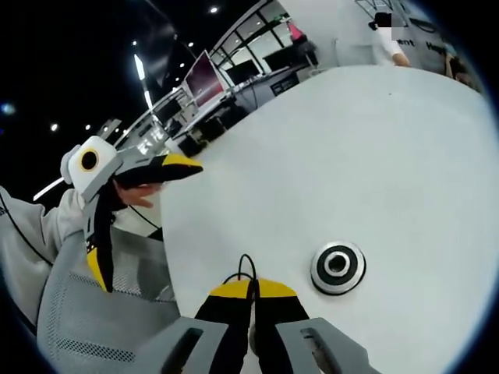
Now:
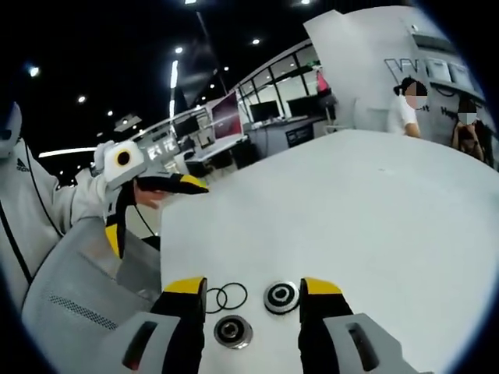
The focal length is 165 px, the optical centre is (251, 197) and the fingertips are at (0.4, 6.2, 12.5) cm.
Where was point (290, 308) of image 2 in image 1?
[353, 284]
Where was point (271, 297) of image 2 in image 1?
[323, 269]
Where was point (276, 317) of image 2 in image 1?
[333, 298]
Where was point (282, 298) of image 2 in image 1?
[341, 271]
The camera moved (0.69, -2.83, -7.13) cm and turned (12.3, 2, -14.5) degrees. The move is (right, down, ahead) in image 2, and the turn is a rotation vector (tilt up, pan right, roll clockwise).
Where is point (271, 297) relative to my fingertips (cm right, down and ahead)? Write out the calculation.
Same point in image 1: (323, 269)
Lens distortion: too large to triangulate
Depth ≈ 16.0 cm
Right of the camera ≈ 2.3 cm
Down from the camera ≈ 11.2 cm
Offset = (right, down, depth) - fingertips = (2.3, 11.2, 16.0) - (0.4, 6.2, 12.5) = (1.9, 5.0, 3.5) cm
Between the fingers? no
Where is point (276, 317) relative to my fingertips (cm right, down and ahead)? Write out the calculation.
Same point in image 1: (333, 298)
Lens distortion: too large to triangulate
Depth ≈ 15.1 cm
Right of the camera ≈ 2.8 cm
Down from the camera ≈ 13.7 cm
Offset = (right, down, depth) - fingertips = (2.8, 13.7, 15.1) - (0.4, 6.2, 12.5) = (2.4, 7.5, 2.6) cm
Between the fingers? no
